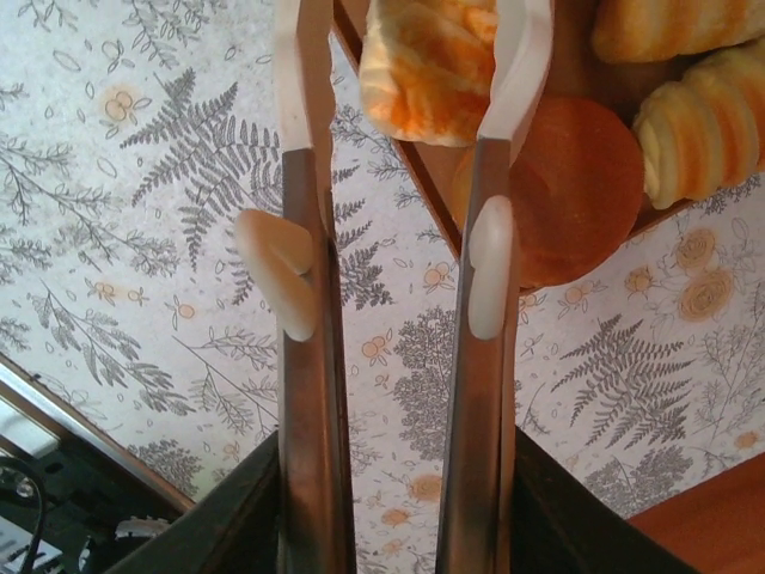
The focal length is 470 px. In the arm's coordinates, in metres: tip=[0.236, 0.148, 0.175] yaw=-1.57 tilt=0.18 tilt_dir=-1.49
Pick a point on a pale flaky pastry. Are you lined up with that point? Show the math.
Pale flaky pastry: at (424, 66)
Going straight down, the gripper lands at: (331, 215)
Offset right in the image ≈ 0.034 m
Offset up in the image ≈ 0.070 m
Image right, in the arm's axes = (cos(yaw), sin(yaw)) = (cos(-1.57), sin(-1.57)) = (0.001, -1.000)
Image up, in the arm's axes = (-sin(yaw), cos(yaw)) = (1.000, 0.001)
Move = offset right × image right + offset up × image up = 0.034 × (0.001, -1.000) + 0.070 × (1.000, 0.001) = (0.070, -0.034) m
New position = tip + move = (0.236, 0.148) + (0.070, -0.034) = (0.306, 0.114) m
Length of the move = √(0.070² + (-0.034)²) = 0.078 m
Lined up (within 0.02 m)? 0.078 ≥ 0.02, so no
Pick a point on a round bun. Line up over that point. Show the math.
Round bun: at (562, 179)
Going straight down, the gripper lands at: (331, 215)
Offset right in the image ≈ 0.099 m
Offset up in the image ≈ 0.024 m
Image right, in the arm's axes = (cos(yaw), sin(yaw)) = (cos(-1.57), sin(-1.57)) = (0.001, -1.000)
Image up, in the arm's axes = (-sin(yaw), cos(yaw)) = (1.000, 0.001)
Move = offset right × image right + offset up × image up = 0.099 × (0.001, -1.000) + 0.024 × (1.000, 0.001) = (0.024, -0.099) m
New position = tip + move = (0.236, 0.148) + (0.024, -0.099) = (0.260, 0.049) m
Length of the move = √(0.024² + (-0.099)²) = 0.102 m
Already lined up (within 0.02 m)? 0.102 ≥ 0.02, so no
